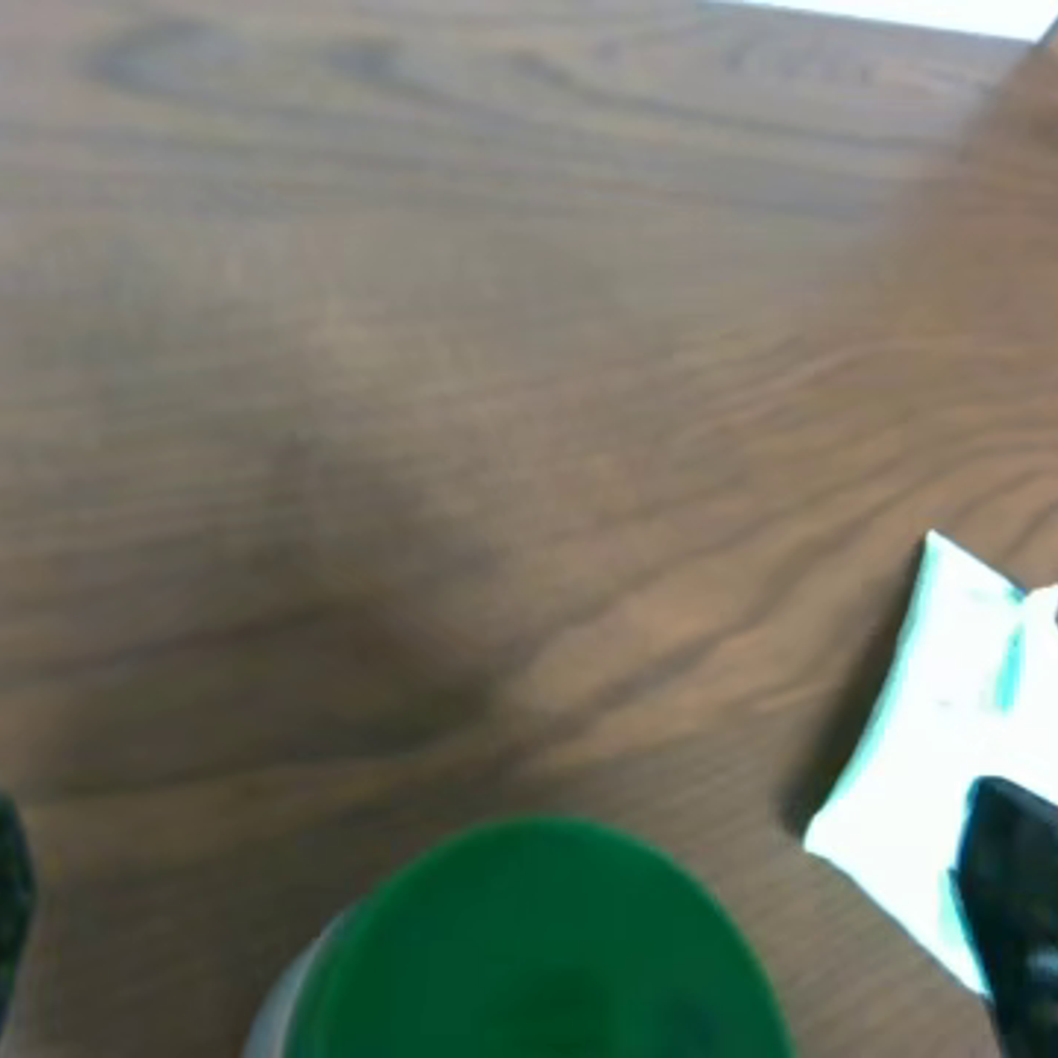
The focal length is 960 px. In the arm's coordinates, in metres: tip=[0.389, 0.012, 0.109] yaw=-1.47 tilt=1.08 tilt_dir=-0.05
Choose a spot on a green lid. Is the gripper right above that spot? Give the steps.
Green lid: pixel (539, 944)
Where the gripper would land: (401, 947)
Offset right in the image ~ 0.019 m
Offset up in the image ~ 0.002 m
Image right, in the arm's axes = (cos(yaw), sin(yaw)) = (cos(-1.47), sin(-1.47)) = (0.101, -0.995)
Image up, in the arm's axes = (-sin(yaw), cos(yaw)) = (0.995, 0.101)
Move = offset right * image right + offset up * image up = 0.019 * (0.101, -0.995) + 0.002 * (0.995, 0.101) = (0.004, -0.019) m
New position = tip + move = (0.389, 0.012) + (0.004, -0.019) = (0.393, -0.007) m
Length of the move = sqrt(0.004**2 + (-0.019)**2) = 0.019 m
Lined up (within 0.02 m)? 0.019 < 0.02, so yes
